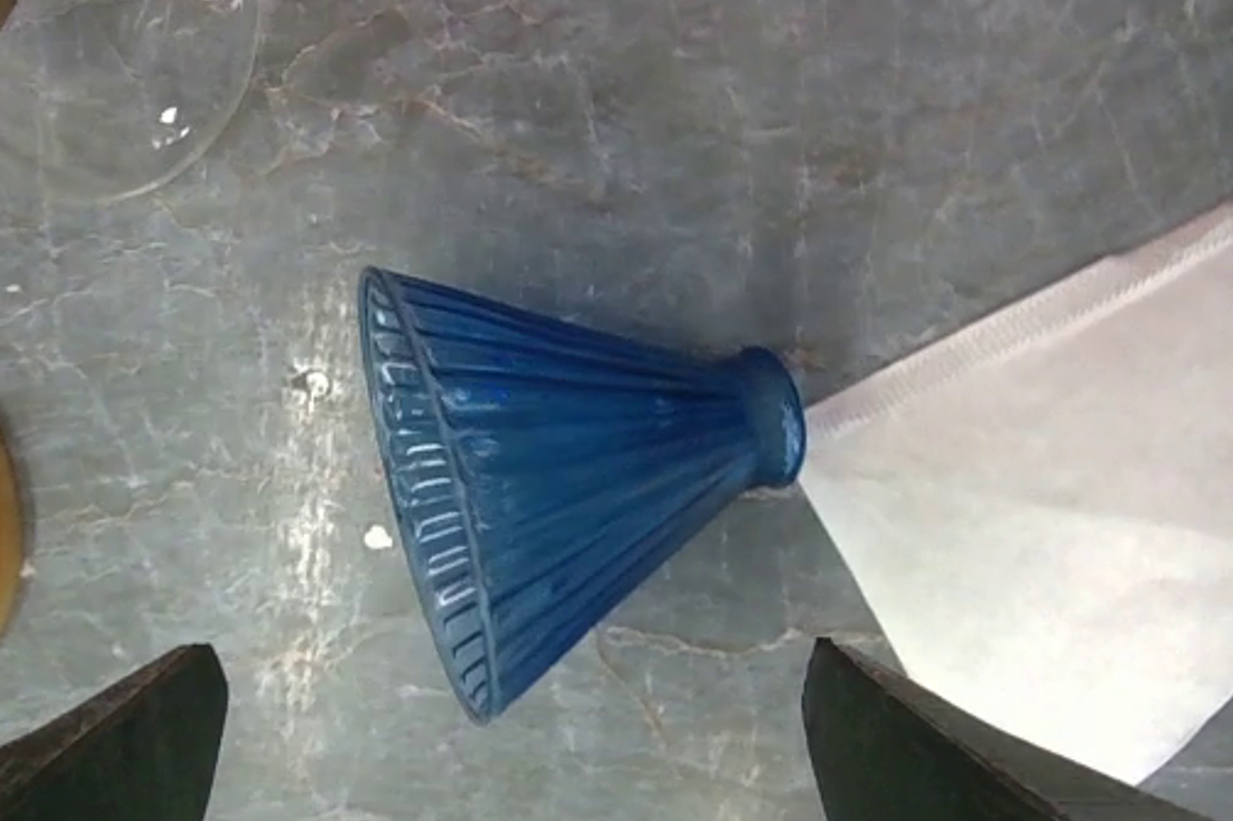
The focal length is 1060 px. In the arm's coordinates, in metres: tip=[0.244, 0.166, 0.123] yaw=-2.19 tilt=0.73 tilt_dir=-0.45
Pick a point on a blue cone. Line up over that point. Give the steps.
Blue cone: pixel (577, 439)
Spot straight below the gripper: (551, 599)
Gap right in the image ≈ 0.004 m
Gap up in the image ≈ 0.029 m
Image right, in the arm's axes = (cos(yaw), sin(yaw)) = (cos(-2.19), sin(-2.19)) = (-0.580, -0.814)
Image up, in the arm's axes = (-sin(yaw), cos(yaw)) = (0.814, -0.580)
Move = gap right · image right + gap up · image up = 0.004 · (-0.580, -0.814) + 0.029 · (0.814, -0.580) = (0.021, -0.020) m
Target = tip + move = (0.244, 0.166) + (0.021, -0.020) = (0.265, 0.146) m
Length of the move = √(0.021² + (-0.020)²) = 0.029 m
Lined up before the move (within 0.02 m)? 0.029 ≥ 0.02, so no
